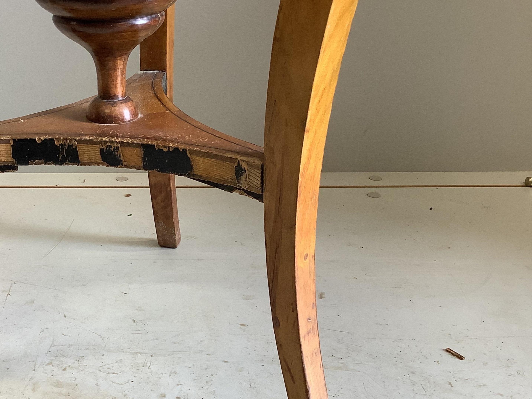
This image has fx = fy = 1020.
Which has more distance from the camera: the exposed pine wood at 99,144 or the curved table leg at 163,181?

The curved table leg.

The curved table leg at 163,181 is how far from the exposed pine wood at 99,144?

~244 mm.

